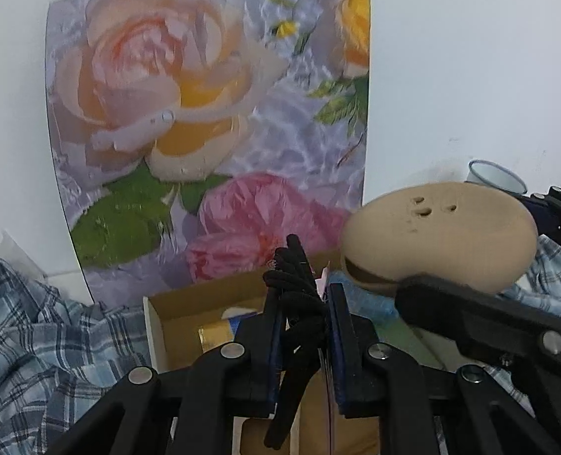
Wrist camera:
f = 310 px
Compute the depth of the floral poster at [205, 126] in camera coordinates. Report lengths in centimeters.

Close to 23.4 cm.

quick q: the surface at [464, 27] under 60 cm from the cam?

Yes

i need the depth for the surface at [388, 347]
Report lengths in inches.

The depth is 3.1 in.

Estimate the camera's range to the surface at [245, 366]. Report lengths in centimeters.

7.8 cm.

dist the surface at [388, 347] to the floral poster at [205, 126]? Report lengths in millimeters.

It comes to 214 mm.

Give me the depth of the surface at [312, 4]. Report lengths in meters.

It's 0.214 m away.

